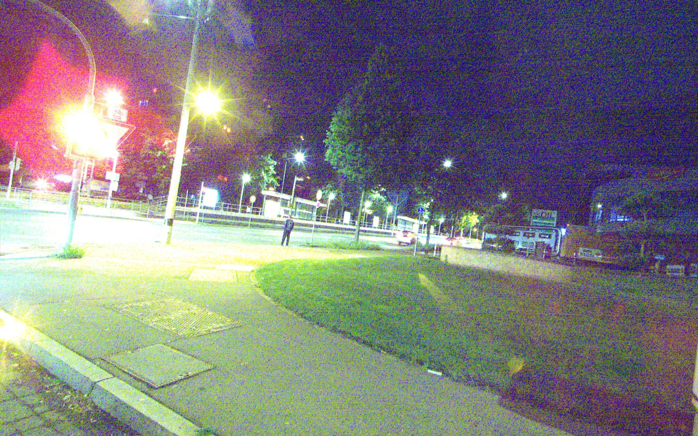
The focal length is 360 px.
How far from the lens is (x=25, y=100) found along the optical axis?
40.7 metres

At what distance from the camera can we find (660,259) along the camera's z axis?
1084cm

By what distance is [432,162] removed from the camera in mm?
35716

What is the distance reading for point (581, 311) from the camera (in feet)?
18.2

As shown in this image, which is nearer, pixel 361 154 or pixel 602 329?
pixel 602 329

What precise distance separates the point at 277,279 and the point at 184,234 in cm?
1419

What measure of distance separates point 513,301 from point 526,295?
434 millimetres

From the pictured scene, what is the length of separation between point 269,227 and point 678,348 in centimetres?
3485

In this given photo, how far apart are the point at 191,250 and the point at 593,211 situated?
60.0 metres

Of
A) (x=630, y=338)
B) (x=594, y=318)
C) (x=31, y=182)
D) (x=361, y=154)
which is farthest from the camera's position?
(x=31, y=182)

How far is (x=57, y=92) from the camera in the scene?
43575 mm

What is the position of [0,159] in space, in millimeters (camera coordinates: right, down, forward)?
(-42298, -7988, 43405)

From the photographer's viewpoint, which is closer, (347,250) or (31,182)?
(347,250)

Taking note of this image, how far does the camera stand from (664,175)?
41.5 meters

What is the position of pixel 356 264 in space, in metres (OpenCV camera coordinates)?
(0.16, 0.89, 8.97)

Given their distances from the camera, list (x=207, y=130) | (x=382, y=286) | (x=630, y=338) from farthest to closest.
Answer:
(x=207, y=130) > (x=382, y=286) > (x=630, y=338)

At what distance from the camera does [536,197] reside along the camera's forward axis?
7880cm

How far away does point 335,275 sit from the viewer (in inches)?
303

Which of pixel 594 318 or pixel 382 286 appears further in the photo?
pixel 382 286

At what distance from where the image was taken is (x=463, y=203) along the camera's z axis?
42.3 m

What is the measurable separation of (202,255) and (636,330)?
34.2ft

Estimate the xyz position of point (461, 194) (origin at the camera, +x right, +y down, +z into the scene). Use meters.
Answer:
(10.90, -3.17, 35.15)

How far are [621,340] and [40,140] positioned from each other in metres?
55.1
